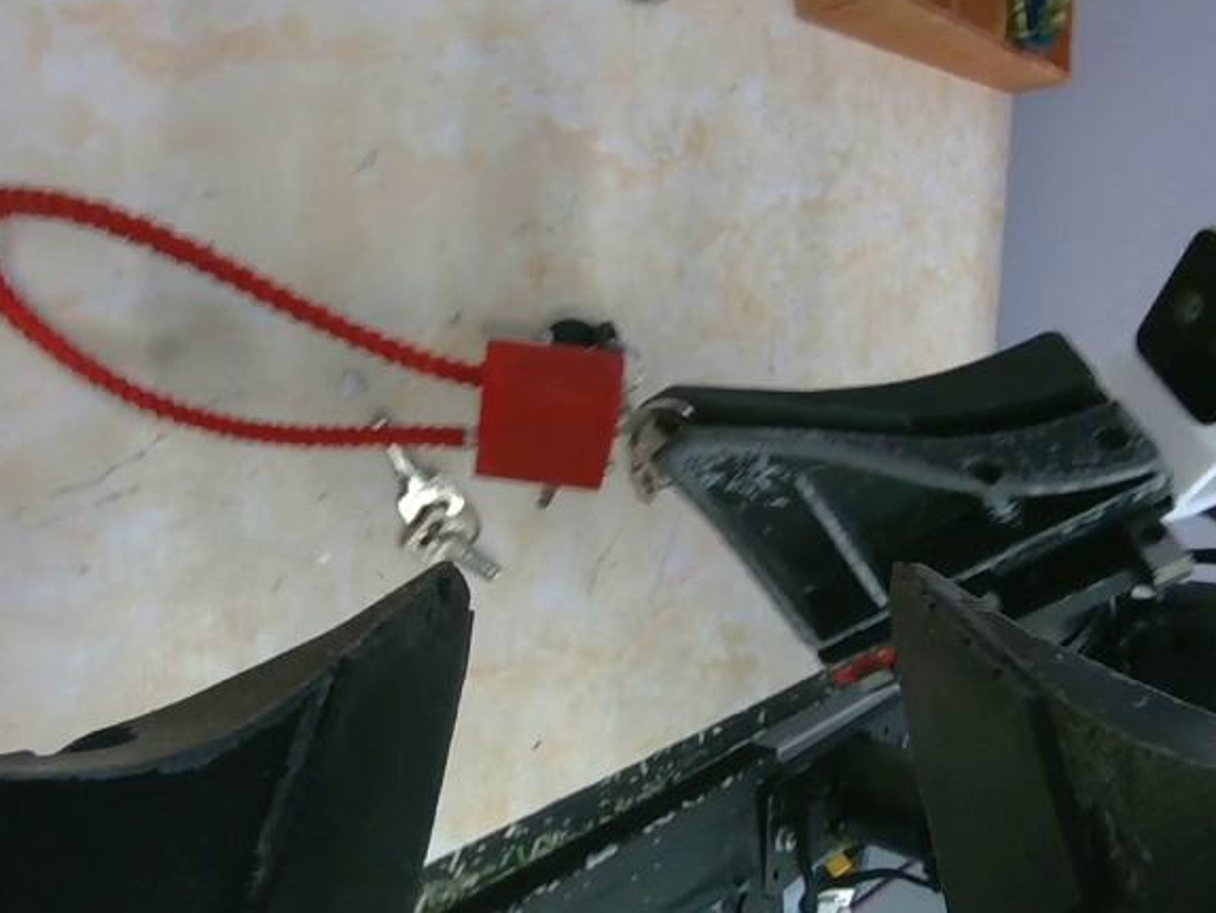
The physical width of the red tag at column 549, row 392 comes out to 2.8 cm.
